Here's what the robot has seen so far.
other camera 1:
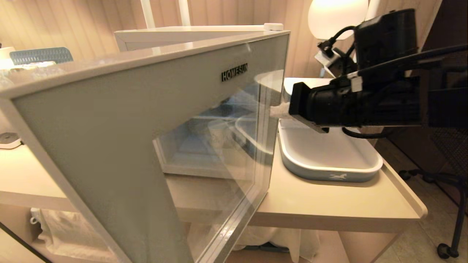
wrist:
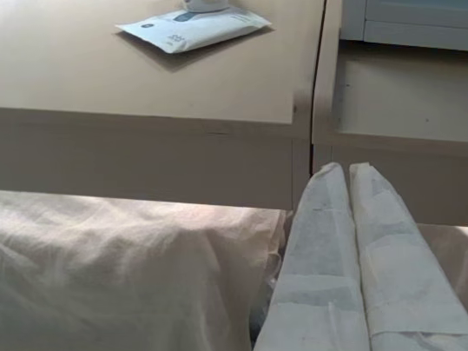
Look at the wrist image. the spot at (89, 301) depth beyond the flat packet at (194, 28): 25 centimeters.
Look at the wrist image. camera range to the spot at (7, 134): 51 centimeters.
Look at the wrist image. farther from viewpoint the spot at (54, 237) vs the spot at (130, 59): The spot at (54, 237).
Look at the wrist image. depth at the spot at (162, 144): 49 centimeters.
